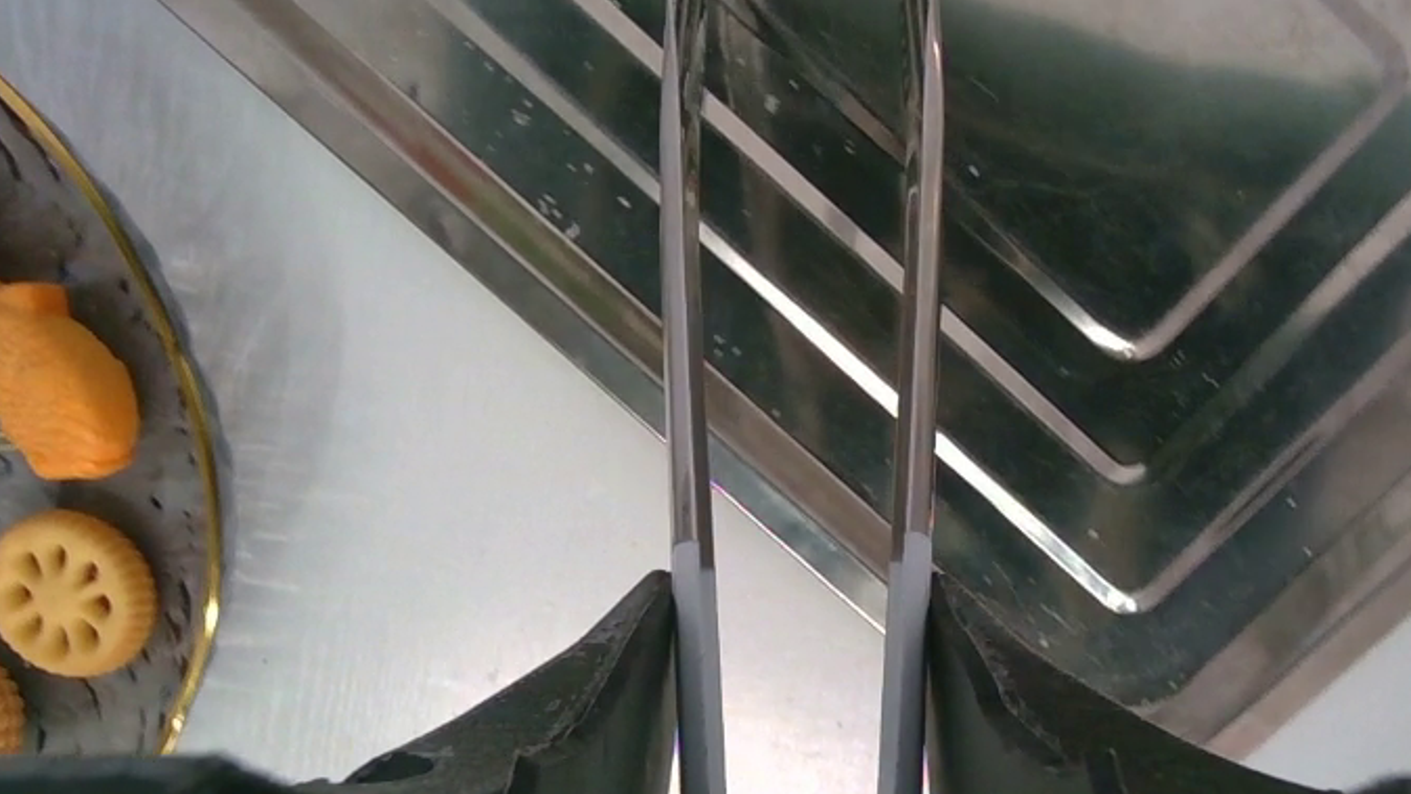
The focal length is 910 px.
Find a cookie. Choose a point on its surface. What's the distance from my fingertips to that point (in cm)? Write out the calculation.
Where the fingertips would meet: pixel (803, 589), depth ≈ 14.9 cm
Cookie: pixel (70, 579), depth ≈ 23.4 cm
Ahead = object depth − fingertip depth = 23.4 − 14.9 = 8.5 cm
Right of the fingertips ≈ -19.3 cm
Down from the fingertips ≈ 0.7 cm
Distance = √(ahead² + right² + down²) = √(8.5² + (-19.3)² + 0.7²) = 21.1 cm
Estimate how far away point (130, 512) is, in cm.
23.8
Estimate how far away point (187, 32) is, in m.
0.215
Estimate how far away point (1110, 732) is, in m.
0.084
